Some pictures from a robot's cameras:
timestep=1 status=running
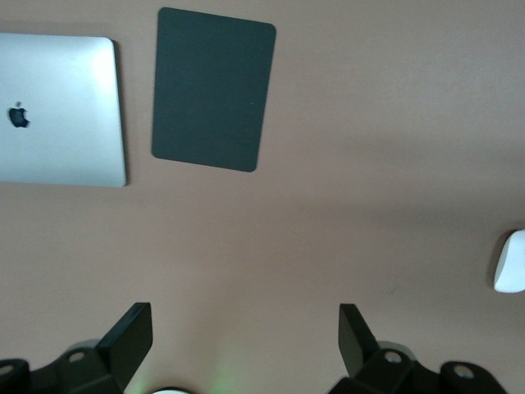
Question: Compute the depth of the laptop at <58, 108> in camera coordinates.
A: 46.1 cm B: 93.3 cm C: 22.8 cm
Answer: A

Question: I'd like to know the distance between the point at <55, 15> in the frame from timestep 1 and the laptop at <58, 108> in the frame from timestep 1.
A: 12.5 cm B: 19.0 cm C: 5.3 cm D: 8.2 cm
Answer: A

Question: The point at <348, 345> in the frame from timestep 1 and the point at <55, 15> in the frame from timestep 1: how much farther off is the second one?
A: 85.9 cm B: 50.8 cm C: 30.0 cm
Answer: C

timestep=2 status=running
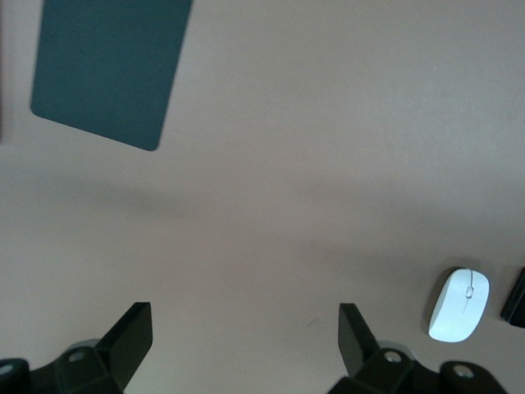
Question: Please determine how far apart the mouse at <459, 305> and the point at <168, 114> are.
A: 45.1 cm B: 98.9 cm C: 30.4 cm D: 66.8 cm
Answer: A

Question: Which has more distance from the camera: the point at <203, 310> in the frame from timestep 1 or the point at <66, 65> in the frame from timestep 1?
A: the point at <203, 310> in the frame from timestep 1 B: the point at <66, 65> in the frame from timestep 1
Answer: A

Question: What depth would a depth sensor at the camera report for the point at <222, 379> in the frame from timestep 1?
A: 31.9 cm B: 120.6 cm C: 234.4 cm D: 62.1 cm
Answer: D

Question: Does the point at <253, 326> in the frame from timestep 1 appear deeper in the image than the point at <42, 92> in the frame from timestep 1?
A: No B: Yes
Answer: B

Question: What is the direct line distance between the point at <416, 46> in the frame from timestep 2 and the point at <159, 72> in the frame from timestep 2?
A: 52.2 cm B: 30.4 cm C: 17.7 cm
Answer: B

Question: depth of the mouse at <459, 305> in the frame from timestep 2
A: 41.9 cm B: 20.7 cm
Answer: A

